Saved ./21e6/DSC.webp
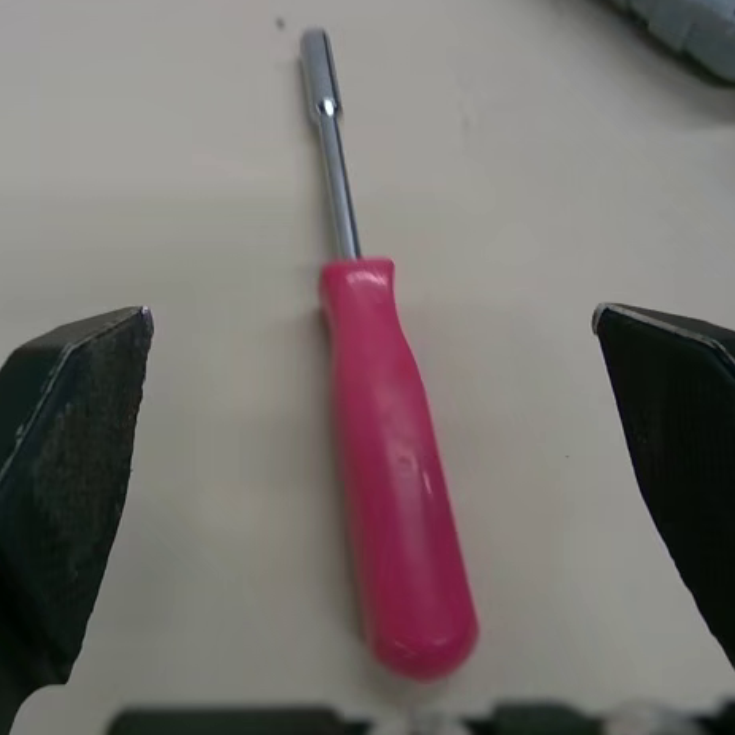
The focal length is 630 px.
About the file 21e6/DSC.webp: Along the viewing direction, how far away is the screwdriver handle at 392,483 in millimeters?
127
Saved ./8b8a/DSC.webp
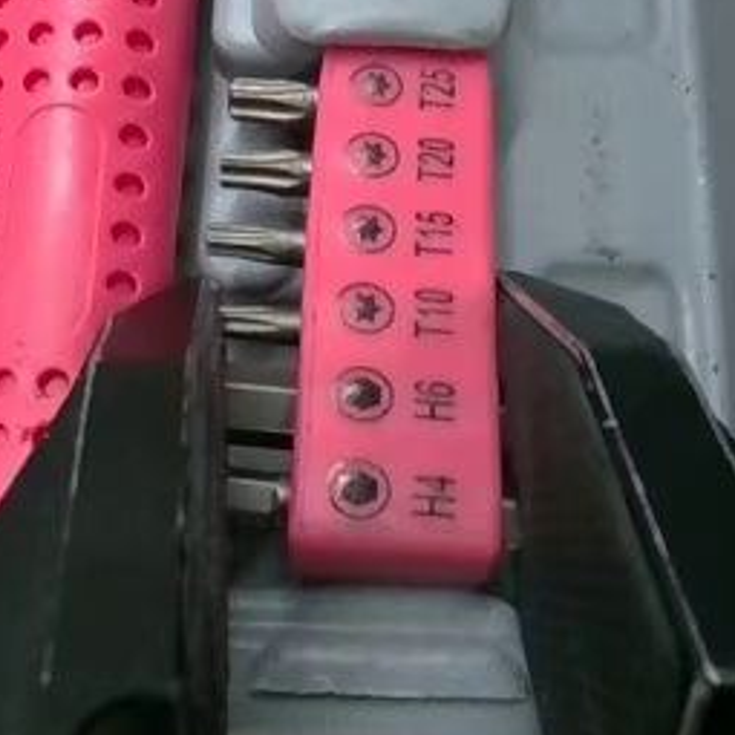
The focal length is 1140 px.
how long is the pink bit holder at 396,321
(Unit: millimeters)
47
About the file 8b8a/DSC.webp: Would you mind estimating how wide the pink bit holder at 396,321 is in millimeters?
16
